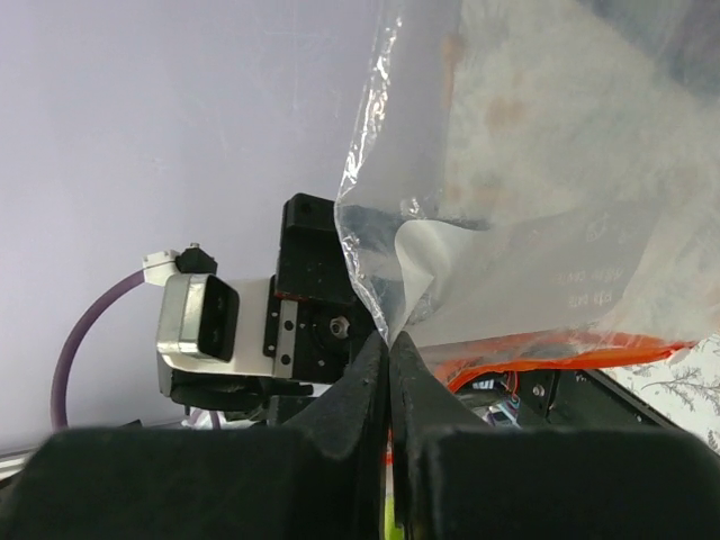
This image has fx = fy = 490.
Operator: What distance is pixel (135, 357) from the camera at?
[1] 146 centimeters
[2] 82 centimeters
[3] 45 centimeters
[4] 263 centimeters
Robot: [2] 82 centimeters
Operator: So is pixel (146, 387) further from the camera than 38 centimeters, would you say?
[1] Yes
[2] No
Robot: [1] Yes
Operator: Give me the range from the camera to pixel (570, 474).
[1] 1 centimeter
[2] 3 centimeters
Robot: [2] 3 centimeters
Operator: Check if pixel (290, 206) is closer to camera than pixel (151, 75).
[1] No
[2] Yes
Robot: [2] Yes
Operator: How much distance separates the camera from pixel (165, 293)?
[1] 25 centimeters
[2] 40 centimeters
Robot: [1] 25 centimeters
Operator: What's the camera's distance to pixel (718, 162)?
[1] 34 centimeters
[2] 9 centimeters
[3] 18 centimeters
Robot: [1] 34 centimeters
